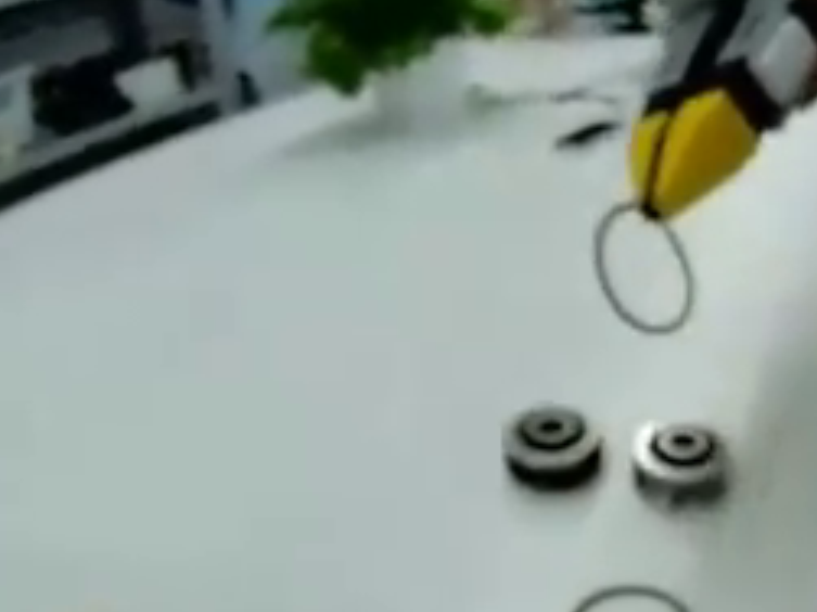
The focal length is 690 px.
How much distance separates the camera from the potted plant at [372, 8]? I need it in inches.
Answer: Measured from the camera, the potted plant at [372, 8] is 34.0 inches away.
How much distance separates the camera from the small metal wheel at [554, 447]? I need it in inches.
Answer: Measured from the camera, the small metal wheel at [554, 447] is 11.4 inches away.
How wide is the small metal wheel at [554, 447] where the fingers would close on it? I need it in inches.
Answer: The physical width of the small metal wheel at [554, 447] comes out to 1.6 inches.
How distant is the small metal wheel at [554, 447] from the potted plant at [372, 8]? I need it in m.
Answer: The actual distance between the potted plant at [372, 8] and the small metal wheel at [554, 447] is close to 0.758 meters.
